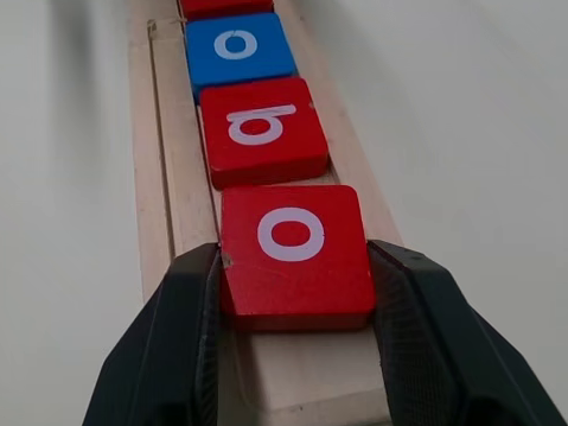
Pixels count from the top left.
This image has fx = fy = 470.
Q1. Depth of the spot at (x=222, y=293) from the viewer?
a: 15 cm b: 9 cm c: 25 cm
A1. b

Q2. Depth of the spot at (x=106, y=178) from the viewer?
a: 2 cm b: 4 cm c: 8 cm d: 13 cm
A2. d

Q3. Depth of the spot at (x=233, y=165) from the viewer?
a: 18 cm b: 12 cm
A3. b

